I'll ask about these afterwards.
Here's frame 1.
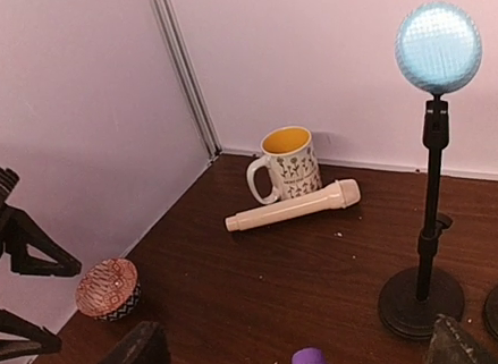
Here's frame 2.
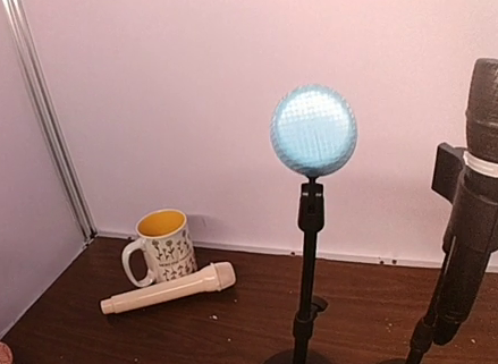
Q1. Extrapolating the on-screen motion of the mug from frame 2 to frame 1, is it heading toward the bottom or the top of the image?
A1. The top.

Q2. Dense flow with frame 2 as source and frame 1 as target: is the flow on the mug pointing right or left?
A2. Right.

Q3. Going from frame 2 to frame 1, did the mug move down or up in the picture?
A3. Up.

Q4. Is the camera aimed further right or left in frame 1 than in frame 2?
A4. Left.

